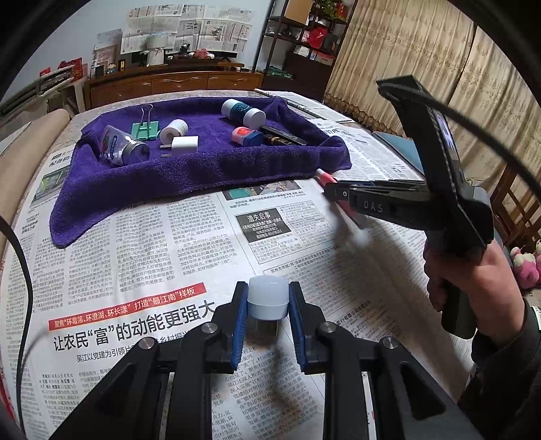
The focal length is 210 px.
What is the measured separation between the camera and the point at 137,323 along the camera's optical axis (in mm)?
106

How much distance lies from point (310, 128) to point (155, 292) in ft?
1.010

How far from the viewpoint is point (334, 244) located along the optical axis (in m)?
0.187

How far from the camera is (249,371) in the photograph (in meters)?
0.106

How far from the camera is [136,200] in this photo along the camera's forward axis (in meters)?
0.160

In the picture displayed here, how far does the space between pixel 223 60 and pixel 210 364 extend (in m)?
2.386

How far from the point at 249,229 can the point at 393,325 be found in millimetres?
152

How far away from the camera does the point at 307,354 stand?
0.215 ft

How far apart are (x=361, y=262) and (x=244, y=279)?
4.38 inches

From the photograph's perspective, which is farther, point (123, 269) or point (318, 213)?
point (318, 213)

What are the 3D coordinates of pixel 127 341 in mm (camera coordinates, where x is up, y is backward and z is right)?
(-66, -96, -87)

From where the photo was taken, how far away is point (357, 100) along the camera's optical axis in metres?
2.051

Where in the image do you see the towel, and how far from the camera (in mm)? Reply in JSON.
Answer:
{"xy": [189, 169], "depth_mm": 168}

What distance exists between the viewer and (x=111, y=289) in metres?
0.113

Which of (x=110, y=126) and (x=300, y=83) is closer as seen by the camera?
(x=110, y=126)

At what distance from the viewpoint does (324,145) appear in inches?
10.65

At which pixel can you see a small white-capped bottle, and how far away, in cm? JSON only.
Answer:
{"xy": [268, 296], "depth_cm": 10.5}

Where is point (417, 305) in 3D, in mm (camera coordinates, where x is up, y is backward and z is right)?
(-71, -162, 153)

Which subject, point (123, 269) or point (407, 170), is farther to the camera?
point (407, 170)
